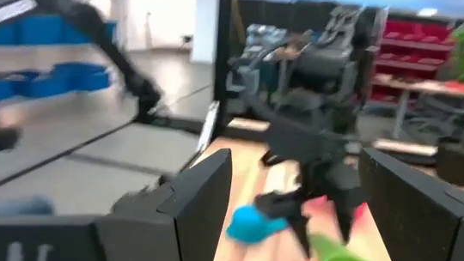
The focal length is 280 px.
* **TCP to the green cup along tool axis:** 18.2 cm
* **the green cup left/right from fingers:** 6.7 cm to the right
